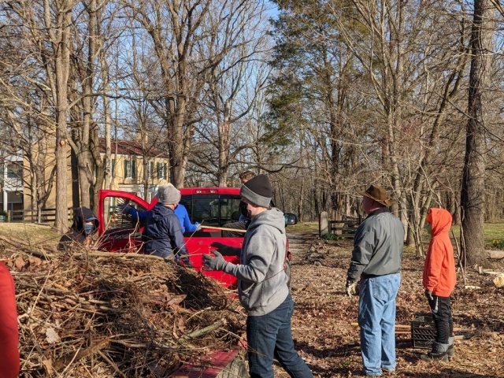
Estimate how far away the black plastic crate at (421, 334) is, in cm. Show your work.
Opposite edges: (423, 315), (423, 348)
True size ≈ 38.2 cm
Size in the image = 348 - 315 = 33 px
Focal length ≈ 610 px
Depth = focal length × true size / size in the image = 610 × 38.2 / 33 = 706.1 cm
